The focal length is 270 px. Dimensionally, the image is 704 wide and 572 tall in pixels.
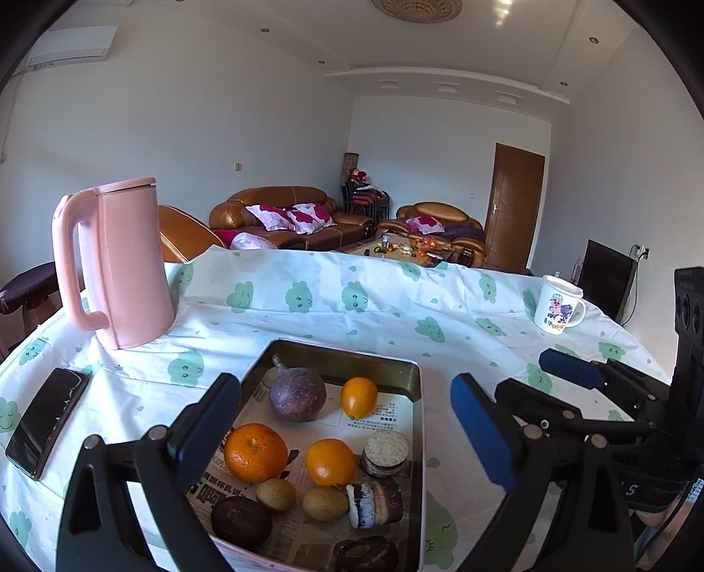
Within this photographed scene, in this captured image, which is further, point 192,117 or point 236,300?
point 192,117

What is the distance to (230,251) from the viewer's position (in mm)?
445

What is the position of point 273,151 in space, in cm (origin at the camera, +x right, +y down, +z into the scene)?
(-88.2, -187.3, 290.6)

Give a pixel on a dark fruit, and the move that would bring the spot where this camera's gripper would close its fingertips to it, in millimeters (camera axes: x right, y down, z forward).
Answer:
(240, 521), offset (-62, 97, -19)

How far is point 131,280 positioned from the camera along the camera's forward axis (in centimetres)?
26.2

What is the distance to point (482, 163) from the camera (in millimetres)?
3501

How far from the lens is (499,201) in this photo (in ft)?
11.839

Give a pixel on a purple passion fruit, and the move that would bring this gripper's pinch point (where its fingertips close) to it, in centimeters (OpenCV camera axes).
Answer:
(297, 394), offset (-3.8, 4.0, 7.3)

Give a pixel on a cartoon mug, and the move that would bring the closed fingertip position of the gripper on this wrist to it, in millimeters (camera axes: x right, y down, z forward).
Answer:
(556, 308), offset (407, -21, 267)

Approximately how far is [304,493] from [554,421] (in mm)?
170

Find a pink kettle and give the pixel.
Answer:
(113, 263)

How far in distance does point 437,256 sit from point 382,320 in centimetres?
188.0

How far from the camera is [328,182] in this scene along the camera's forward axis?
4136mm

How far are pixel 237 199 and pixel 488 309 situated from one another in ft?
8.843

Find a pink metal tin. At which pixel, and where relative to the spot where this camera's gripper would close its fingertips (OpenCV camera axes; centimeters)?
(339,352), offset (-0.5, 1.5, 12.8)

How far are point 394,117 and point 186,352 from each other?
16.126 ft

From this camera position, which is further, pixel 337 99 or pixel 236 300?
pixel 337 99

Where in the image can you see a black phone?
[46, 420]

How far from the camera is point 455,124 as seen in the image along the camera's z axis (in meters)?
3.452

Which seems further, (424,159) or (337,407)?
(424,159)

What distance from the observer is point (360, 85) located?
3.440 meters

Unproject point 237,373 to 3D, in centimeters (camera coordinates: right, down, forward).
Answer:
(-11.6, 7.9, 26.8)

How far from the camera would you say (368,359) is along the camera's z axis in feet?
0.838
